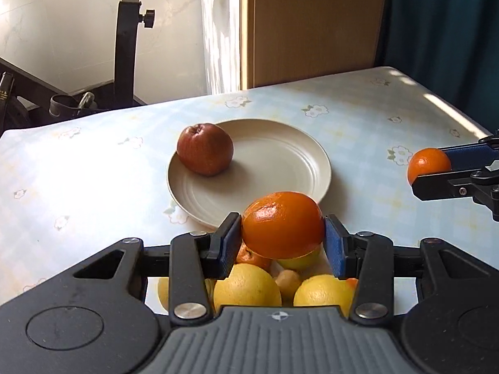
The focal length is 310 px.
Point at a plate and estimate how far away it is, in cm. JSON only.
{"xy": [276, 157], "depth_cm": 40.8}
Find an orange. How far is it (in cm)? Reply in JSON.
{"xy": [282, 224], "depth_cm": 13.8}
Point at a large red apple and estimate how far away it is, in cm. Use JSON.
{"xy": [204, 148], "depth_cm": 35.0}
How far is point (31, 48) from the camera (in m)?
0.801
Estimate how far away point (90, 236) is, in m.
0.293
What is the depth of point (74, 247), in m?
0.277
